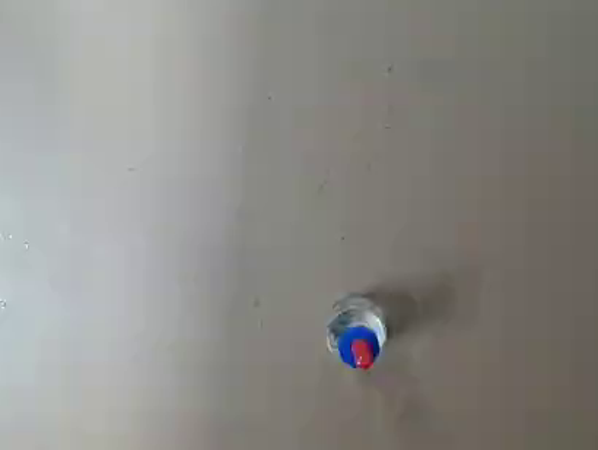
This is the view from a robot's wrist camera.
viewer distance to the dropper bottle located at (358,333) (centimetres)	47.5
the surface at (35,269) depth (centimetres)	59.1
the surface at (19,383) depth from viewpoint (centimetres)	60.1
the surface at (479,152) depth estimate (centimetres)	56.2
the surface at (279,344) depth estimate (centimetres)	58.5
